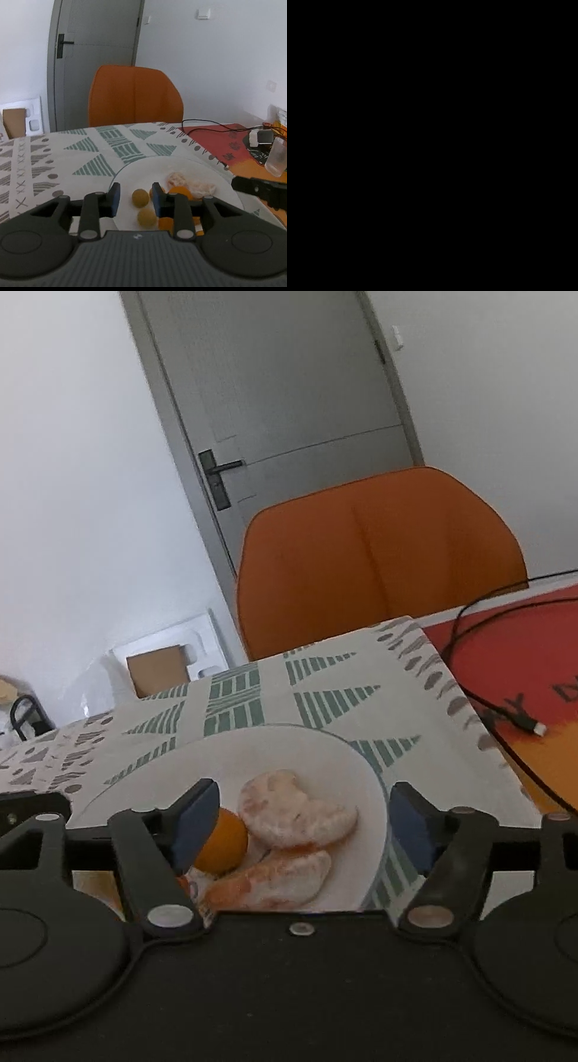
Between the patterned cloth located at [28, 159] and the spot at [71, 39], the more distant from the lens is the spot at [71, 39].
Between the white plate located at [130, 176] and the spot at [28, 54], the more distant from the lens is the spot at [28, 54].
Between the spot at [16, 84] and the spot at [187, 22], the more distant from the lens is the spot at [16, 84].
